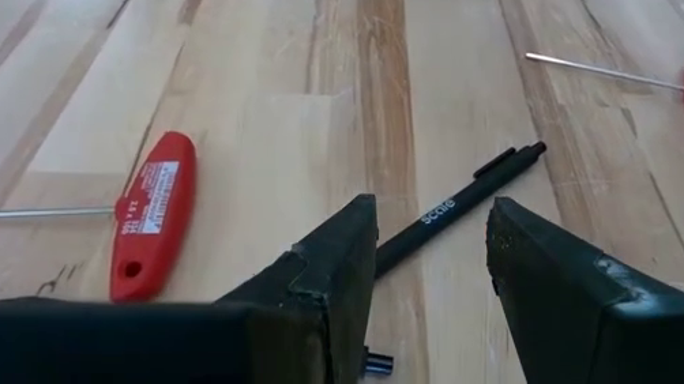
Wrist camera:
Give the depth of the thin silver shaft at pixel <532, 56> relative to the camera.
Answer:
0.281 meters
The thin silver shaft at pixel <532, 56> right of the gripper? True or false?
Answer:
true
